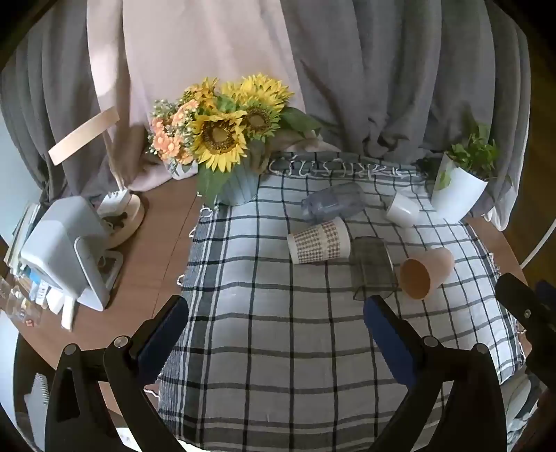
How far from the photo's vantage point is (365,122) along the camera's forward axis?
44.2 centimetres

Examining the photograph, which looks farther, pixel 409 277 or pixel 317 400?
pixel 409 277

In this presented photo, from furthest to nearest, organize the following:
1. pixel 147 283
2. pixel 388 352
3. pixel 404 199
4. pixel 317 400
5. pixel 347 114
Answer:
1. pixel 347 114
2. pixel 404 199
3. pixel 147 283
4. pixel 317 400
5. pixel 388 352

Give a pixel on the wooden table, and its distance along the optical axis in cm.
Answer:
[149,264], 37.4 cm

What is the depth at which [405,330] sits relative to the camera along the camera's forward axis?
2.68 inches

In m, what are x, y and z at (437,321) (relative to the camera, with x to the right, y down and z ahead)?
(0.279, 0.148, 0.269)

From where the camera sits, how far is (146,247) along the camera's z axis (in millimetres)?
405

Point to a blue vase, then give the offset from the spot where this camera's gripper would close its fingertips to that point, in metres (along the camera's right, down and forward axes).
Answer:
(239, 186), offset (-0.075, -0.137, 0.299)

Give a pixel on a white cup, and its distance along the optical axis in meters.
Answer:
(403, 210), 0.382 meters

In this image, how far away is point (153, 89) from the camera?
1.118ft

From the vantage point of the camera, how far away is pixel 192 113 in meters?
0.255

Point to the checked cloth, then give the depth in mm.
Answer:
[278, 348], 272 mm

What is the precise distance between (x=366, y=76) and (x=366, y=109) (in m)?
0.085

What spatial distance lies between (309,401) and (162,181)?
2.093ft

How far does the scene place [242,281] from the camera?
0.344 m

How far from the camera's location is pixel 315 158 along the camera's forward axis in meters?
0.534

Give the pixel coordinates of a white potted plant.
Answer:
(459, 188)

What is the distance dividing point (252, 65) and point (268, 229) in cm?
36.5

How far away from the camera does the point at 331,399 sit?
0.217m

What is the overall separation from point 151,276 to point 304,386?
0.326 metres

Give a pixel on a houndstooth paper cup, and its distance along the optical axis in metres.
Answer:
[318, 240], 0.329 metres

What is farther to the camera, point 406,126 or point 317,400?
point 406,126

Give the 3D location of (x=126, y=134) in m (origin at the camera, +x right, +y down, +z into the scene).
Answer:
(-0.424, -0.286, 0.447)
